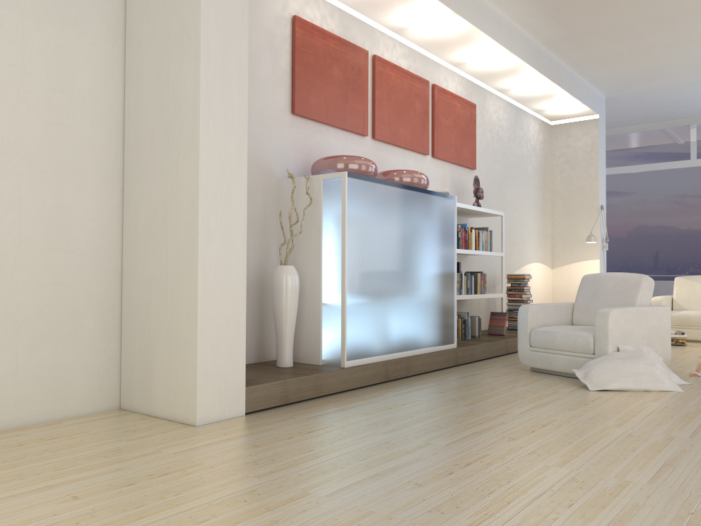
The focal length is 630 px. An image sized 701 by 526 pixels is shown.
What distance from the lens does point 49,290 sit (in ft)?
11.3

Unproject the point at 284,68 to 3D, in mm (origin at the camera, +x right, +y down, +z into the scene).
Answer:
(-523, -1541, 4954)

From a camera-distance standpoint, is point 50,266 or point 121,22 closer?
point 50,266

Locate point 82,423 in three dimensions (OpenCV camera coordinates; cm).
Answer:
(-147, 87, 342)

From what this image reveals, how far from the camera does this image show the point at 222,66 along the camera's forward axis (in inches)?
139

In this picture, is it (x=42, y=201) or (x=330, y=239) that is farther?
(x=330, y=239)

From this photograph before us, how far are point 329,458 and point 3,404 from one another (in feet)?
5.87

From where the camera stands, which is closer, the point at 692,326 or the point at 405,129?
the point at 405,129

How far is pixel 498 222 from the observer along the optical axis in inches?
320

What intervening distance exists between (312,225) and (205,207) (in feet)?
4.35

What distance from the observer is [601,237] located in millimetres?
9343

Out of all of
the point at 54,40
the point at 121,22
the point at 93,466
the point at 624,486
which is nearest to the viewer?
the point at 624,486

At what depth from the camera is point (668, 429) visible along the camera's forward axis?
3.36 m

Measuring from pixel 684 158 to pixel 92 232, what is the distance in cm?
1597

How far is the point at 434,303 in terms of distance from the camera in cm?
544

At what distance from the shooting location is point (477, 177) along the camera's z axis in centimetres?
712

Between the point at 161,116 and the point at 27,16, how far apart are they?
85cm

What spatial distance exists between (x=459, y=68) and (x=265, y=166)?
3496 millimetres

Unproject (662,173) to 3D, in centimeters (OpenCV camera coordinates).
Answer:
(788, -226, 1587)

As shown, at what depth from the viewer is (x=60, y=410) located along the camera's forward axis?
350 cm

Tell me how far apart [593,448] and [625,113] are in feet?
29.5

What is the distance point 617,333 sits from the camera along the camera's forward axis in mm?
4826

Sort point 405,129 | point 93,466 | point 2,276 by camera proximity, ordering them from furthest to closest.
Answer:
point 405,129
point 2,276
point 93,466
